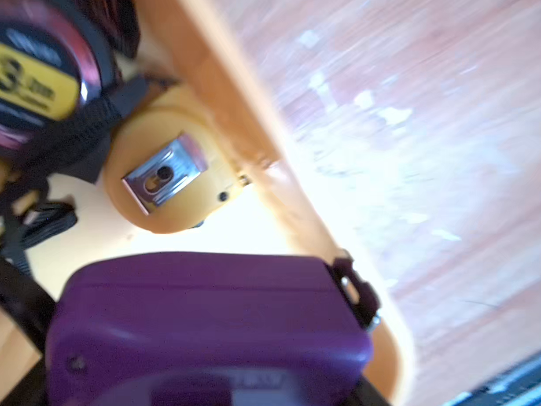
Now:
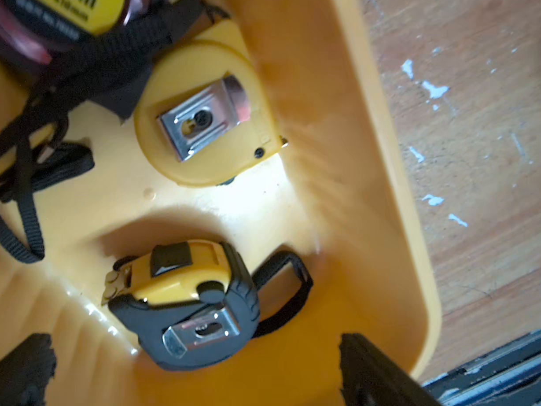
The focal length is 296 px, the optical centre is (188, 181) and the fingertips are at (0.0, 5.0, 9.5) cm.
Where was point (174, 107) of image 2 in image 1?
[136, 167]
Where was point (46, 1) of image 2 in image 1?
[12, 100]
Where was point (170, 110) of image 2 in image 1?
[132, 171]
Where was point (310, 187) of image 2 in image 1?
[284, 220]
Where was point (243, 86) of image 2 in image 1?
[197, 140]
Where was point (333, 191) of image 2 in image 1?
[299, 225]
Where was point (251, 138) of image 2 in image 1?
[213, 185]
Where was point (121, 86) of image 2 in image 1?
[83, 158]
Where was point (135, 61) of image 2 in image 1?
[92, 137]
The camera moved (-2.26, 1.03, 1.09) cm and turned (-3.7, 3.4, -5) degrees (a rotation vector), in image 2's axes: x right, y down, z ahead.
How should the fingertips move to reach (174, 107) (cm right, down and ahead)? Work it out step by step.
Match in image 1: (136, 167)
Lens distortion: small
Corrected for the turn = (136, 167) rotated by (3.7, -3.4, 5) degrees = (120, 142)
Disparity in x = 120 - 174 = -54 px
Pixels from centre = 120 - 188 = -68 px
Depth = (focal length * move right - pixels from centre * move ahead) / disparity = (296 * (-2.26) - (-68) * 1.09) / (-54) = (-668.96 - (-74.12)) / (-54) = -594.84 / (-54) = 11.0 cm
Right of the camera ~ -0.5 cm
Down from the camera ~ -2.6 cm
Offset = (right, down, depth) - fingertips = (-0.5, -2.6, 11.0) - (0.0, 5.0, 9.5) = (-0.5, -7.6, 1.5) cm
Between the fingers? no
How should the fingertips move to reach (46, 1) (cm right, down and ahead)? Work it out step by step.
Match in image 1: (12, 100)
Lens distortion: small
Corrected for the turn = (12, 100) rotated by (3.7, -3.4, 5) degrees = (-8, 59)
Disparity in y = 59 - 1 = 58 px
Pixels from centre = 59 - 181 = -122 px
Depth = (focal length * move down - pixels from centre * move ahead) / disparity = (296 * 1.03 - (-122) * 1.09) / 58 = (304.88 - (-132.98)) / 58 = 437.86 / 58 = 7.5 cm
Right of the camera ~ -3.7 cm
Down from the camera ~ -4.3 cm
Offset = (right, down, depth) - fingertips = (-3.7, -4.3, 7.5) - (0.0, 5.0, 9.5) = (-3.7, -9.3, -2.0) cm
Between the fingers? no
